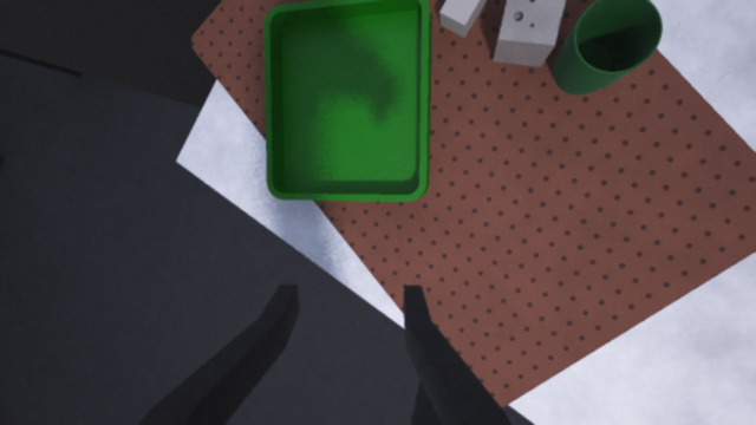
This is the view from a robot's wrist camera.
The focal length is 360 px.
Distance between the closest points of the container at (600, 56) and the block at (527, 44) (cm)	0.9
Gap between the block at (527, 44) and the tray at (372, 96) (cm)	6.8
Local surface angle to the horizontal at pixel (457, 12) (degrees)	1
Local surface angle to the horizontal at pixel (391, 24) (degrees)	0
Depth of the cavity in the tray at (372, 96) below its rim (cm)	2.9
